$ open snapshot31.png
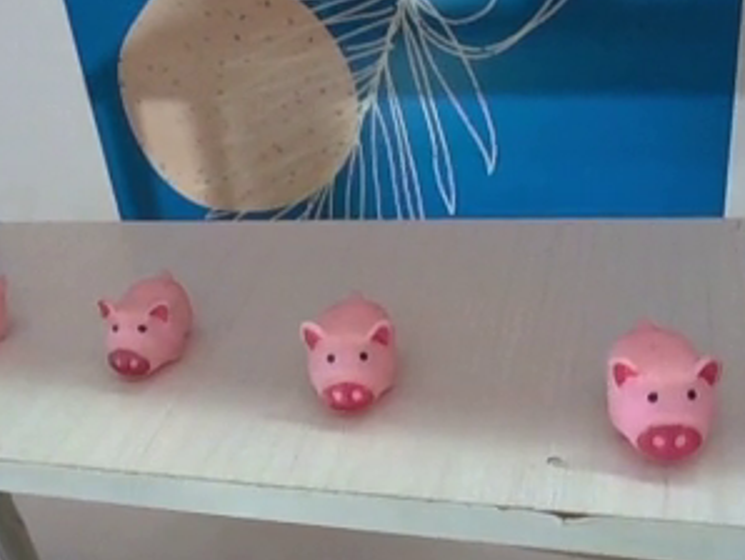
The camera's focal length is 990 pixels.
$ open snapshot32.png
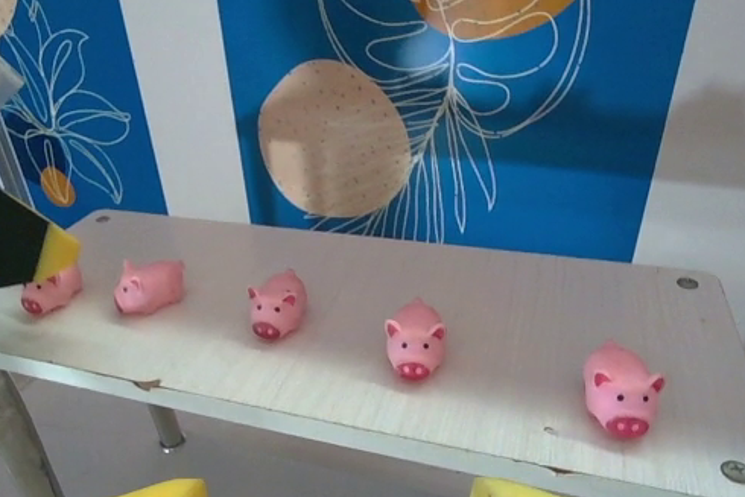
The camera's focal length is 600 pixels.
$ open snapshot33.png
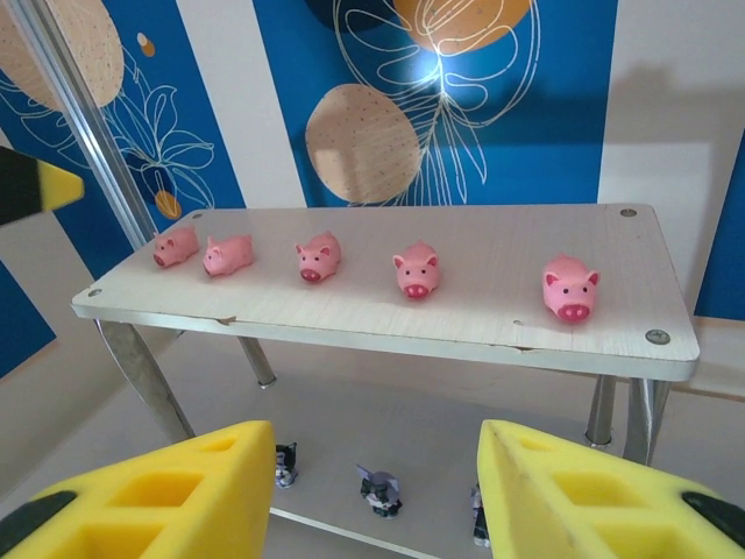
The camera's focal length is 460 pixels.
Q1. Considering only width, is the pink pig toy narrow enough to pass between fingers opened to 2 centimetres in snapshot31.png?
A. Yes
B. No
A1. B. No

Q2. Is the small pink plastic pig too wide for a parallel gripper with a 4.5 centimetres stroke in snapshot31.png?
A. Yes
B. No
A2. B. No

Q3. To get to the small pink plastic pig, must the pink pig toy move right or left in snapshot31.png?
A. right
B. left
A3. A. right

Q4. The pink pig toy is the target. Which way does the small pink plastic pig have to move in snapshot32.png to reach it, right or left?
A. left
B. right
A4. A. left

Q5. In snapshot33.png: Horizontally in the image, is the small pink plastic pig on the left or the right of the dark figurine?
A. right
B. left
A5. A. right

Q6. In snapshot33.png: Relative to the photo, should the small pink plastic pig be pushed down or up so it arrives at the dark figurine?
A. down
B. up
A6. A. down

